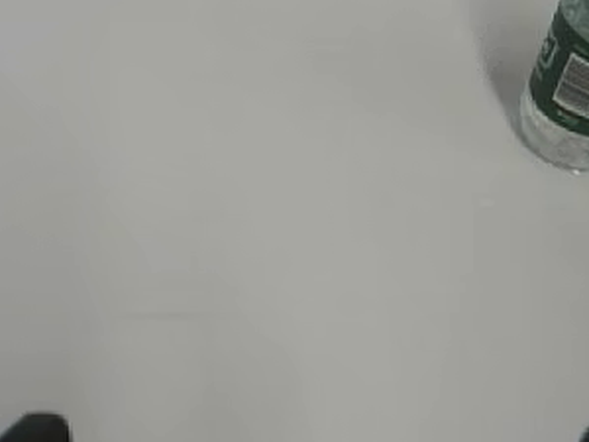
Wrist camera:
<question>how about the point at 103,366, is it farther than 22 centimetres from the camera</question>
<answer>Yes</answer>
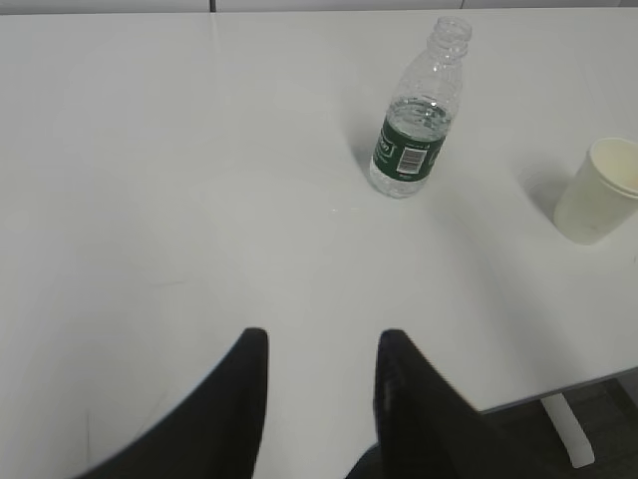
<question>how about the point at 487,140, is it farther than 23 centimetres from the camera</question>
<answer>Yes</answer>
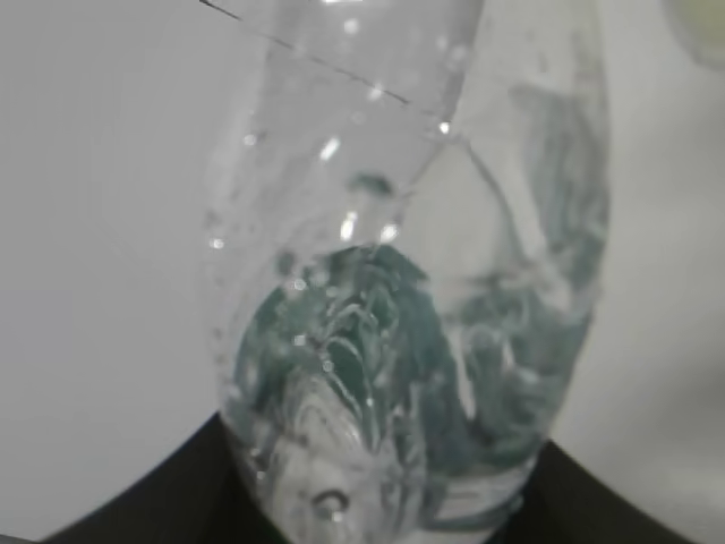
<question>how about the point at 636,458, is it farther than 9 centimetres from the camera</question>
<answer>Yes</answer>
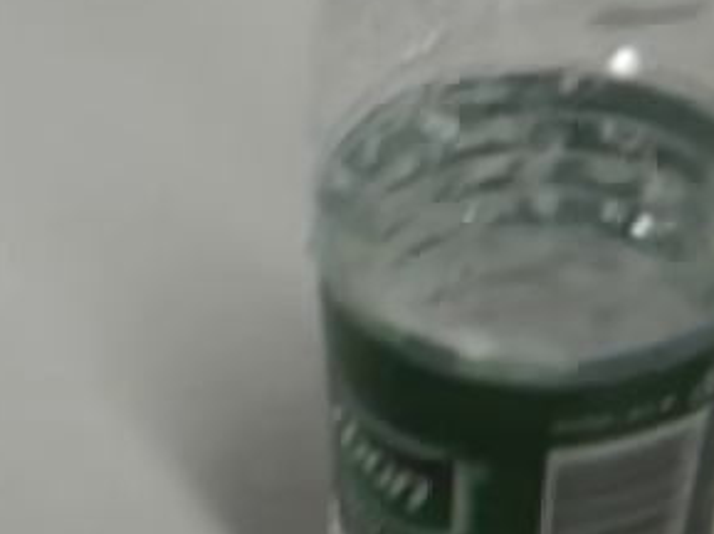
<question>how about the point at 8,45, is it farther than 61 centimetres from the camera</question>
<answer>No</answer>
